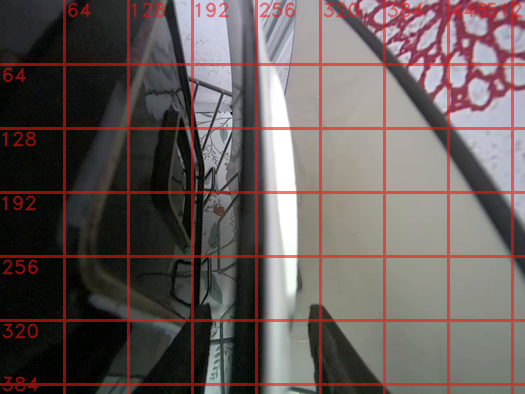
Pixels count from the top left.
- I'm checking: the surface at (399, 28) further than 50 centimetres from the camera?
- No.
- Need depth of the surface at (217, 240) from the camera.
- Looks like 26.8 centimetres.
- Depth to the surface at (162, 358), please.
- The depth is 6.6 centimetres.
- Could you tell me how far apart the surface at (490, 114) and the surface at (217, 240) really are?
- About 31.1 centimetres.
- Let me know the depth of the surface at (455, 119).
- 23.5 centimetres from the camera.
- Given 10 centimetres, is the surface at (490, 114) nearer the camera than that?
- No.
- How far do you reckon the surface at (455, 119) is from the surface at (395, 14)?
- Just about 13.2 centimetres.
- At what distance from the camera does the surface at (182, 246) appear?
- It's roughly 14.1 centimetres from the lens.
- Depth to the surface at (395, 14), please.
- 25.2 centimetres, roughly.
